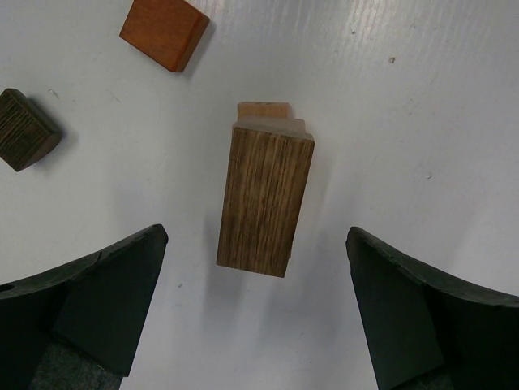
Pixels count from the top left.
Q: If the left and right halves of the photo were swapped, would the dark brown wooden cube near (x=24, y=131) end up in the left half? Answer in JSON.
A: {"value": "no"}
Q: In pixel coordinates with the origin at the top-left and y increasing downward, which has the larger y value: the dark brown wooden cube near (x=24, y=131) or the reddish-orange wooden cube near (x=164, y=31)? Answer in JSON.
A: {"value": "the dark brown wooden cube"}
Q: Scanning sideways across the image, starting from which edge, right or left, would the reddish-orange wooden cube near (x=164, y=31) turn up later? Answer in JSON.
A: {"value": "right"}
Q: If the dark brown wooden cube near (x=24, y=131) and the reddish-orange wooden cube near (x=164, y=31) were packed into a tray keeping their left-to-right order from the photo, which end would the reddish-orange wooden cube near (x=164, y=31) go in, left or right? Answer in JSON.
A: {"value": "right"}
